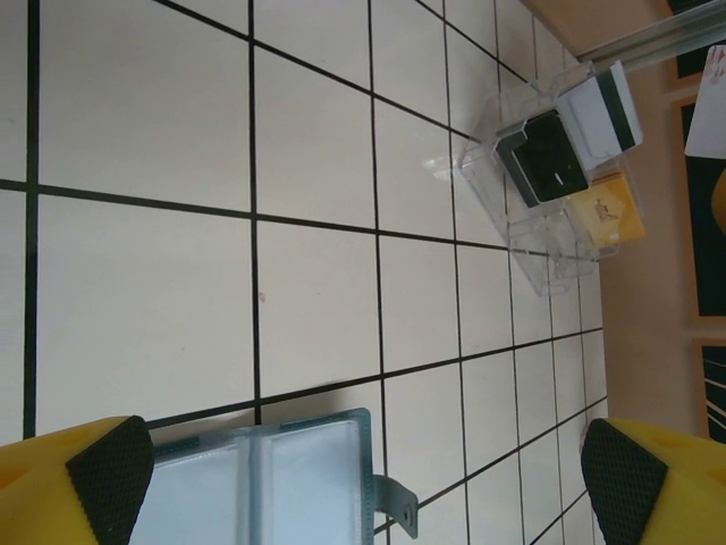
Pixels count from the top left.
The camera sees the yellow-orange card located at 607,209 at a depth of 17.5 inches.
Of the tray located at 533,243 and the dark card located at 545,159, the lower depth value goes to the dark card.
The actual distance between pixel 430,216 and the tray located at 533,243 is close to 7.5 inches.
